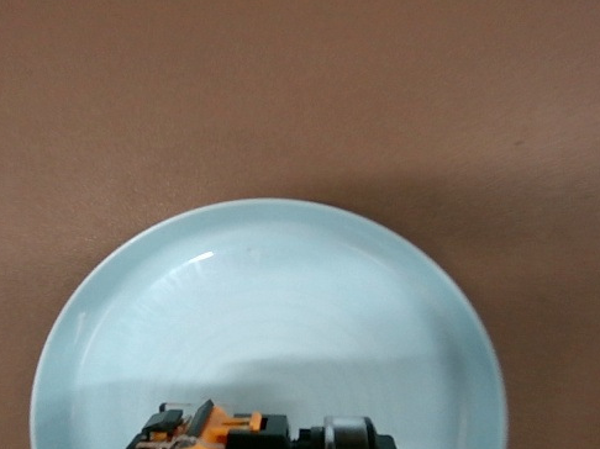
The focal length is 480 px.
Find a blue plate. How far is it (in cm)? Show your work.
Position in the image: (293, 308)
Edges: (47, 341), (497, 365)
Size in pixels = sqrt((497 - 47)^2 + (365 - 341)^2) = 451 px
Actual size: about 17.1 cm
Depth = focal length * actual size / size in pixels = 480 * 17.1 / 451 = 18.2 cm
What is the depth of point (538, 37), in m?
0.184
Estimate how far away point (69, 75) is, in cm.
18.3
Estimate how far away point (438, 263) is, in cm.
19.7
